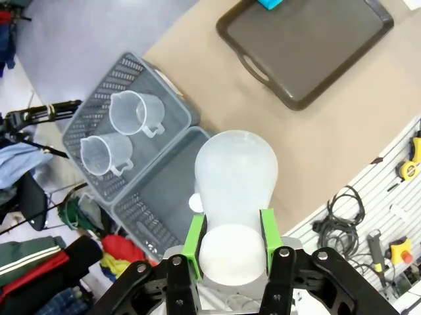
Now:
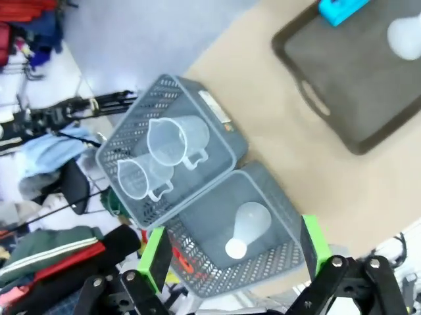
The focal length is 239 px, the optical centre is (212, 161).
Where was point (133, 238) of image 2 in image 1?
[94, 248]
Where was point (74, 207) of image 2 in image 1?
[32, 222]
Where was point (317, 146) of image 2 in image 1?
[261, 109]
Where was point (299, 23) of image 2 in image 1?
[239, 9]
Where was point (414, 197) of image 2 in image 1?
[358, 146]
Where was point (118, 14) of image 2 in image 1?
[69, 26]
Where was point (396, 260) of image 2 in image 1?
[355, 218]
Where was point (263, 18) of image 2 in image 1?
[208, 8]
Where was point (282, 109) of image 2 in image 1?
[228, 81]
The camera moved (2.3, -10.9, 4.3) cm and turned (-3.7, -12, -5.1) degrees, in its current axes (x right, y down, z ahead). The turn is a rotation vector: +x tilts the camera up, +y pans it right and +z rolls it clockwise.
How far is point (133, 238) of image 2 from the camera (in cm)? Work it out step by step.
Same point in image 1: (94, 248)
Lens distortion: too large to triangulate
Depth by eye ≈ 156.6 cm
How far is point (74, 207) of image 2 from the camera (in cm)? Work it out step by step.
Same point in image 1: (32, 222)
Lens distortion: too large to triangulate
Depth by eye ≈ 172.7 cm
